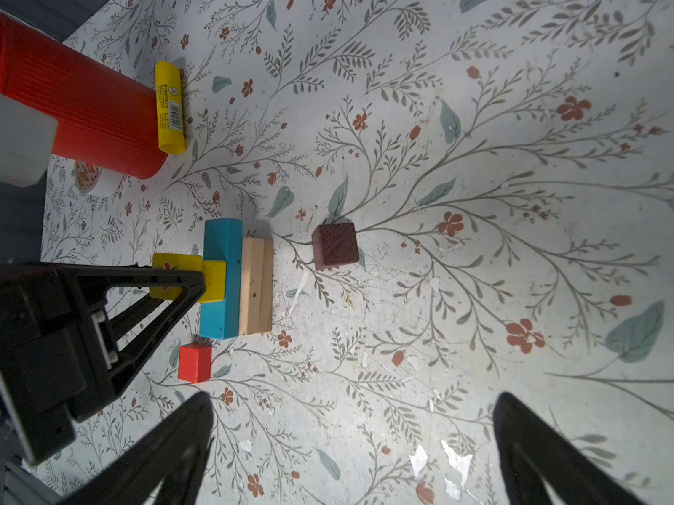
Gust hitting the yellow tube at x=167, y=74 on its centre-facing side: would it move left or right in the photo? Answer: left
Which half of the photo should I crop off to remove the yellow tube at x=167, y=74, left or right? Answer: left
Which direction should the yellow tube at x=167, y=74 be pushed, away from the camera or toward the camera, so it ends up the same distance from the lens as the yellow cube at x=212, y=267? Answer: toward the camera
